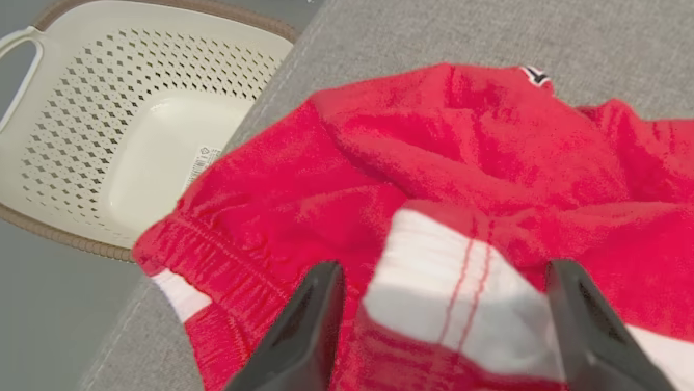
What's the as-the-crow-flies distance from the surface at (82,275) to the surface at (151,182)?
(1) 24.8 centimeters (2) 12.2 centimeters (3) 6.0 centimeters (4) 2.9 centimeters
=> 2
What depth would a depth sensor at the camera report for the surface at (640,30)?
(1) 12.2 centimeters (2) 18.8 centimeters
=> 2
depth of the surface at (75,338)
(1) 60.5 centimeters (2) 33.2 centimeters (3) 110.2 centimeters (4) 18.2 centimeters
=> 1
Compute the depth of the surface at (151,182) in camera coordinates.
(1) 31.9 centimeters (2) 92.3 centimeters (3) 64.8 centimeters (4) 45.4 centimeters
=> 3
